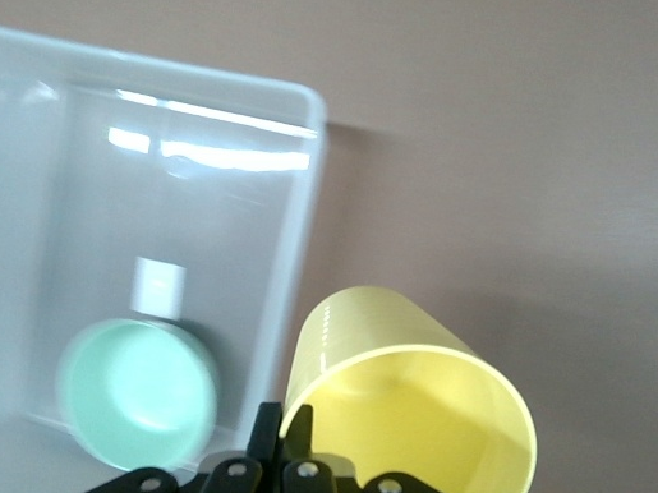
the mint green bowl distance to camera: 0.411 meters.
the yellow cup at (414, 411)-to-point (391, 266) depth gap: 0.172 meters.
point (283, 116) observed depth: 0.358 meters.
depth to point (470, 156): 0.369 meters.
